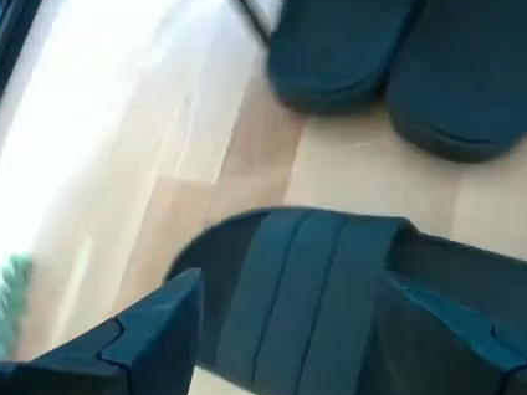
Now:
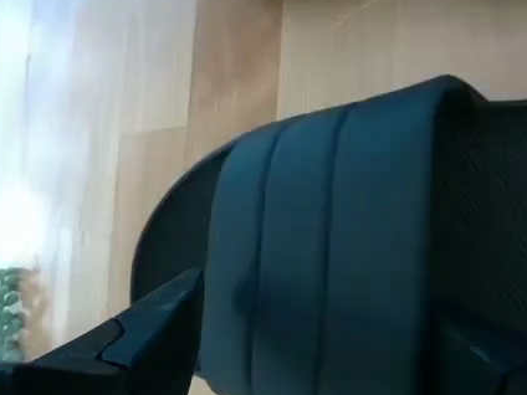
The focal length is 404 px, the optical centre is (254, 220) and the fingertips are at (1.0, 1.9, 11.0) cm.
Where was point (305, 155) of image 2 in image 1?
[314, 240]
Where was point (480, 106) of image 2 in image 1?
[415, 234]
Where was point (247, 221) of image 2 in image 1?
[270, 269]
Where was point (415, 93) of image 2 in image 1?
[385, 224]
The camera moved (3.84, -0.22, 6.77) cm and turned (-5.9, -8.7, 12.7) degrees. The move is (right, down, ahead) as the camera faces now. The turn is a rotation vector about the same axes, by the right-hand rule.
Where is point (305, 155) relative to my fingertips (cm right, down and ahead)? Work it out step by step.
Same point in image 1: (314, 240)
Lens distortion: small
Without the rotation = (314, 240) rotated by (5.9, 8.7, -12.7) degrees = (377, 177)
Disparity in x = 377 - 305 = 72 px
Pixels from centre = 377 - 254 = 123 px
Depth = (focal length · move right - pixels from centre · move ahead) / disparity = (404 · 3.84 - 123 · 6.77) / 72 = (1551.36 - 832.71) / 72 = 718.65 / 72 = 10.0 cm
Right of the camera = (x - centre x) · depth / focal length = (305 - 254) · 10.0 / 404 = 1.3 cm
Down from the camera = (y - centre y) · depth / focal length = (155 - 220) · 10.0 / 404 = -1.6 cm
Offset = (right, down, depth) - fingertips = (1.3, -1.6, 10.0) - (1.0, 1.9, 11.0) = (0.3, -3.5, -1.0) cm
If I closed now, would that point be between the fingertips? no
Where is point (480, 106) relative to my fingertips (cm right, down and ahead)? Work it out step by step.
Same point in image 1: (415, 234)
Lens distortion: small
Without the rotation = (415, 234) rotated by (5.9, 8.7, -12.7) degrees = (486, 146)
Disparity in y = 146 - 106 = 40 px
Pixels from centre = 146 - 220 = -74 px
Depth = (focal length · move down - pixels from centre · move ahead) / disparity = (404 · (-0.22) - (-74) · 6.77) / 40 = (-88.88 - (-500.98)) / 40 = 412.1 / 40 = 10.3 cm
Right of the camera = (x - centre x) · depth / focal length = (480 - 254) · 10.3 / 404 = 5.8 cm
Down from the camera = (y - centre y) · depth / focal length = (106 - 220) · 10.3 / 404 = -2.9 cm
Offset = (right, down, depth) - fingertips = (5.8, -2.9, 10.3) - (1.0, 1.9, 11.0) = (4.8, -4.8, -0.7) cm
If I closed now, would that point be between the fingertips? no
